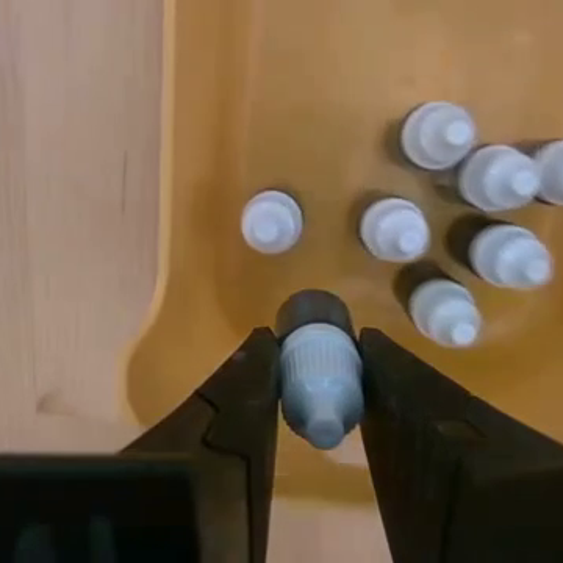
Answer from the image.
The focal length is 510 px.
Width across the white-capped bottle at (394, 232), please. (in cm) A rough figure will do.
Approximately 2cm.
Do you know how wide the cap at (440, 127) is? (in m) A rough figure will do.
Approximately 0.02m.
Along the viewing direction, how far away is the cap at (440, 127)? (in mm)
Approximately 128mm.
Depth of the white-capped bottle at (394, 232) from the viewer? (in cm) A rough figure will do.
Approximately 14cm.
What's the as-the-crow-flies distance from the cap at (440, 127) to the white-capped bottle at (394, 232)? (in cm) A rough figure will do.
Approximately 3cm.
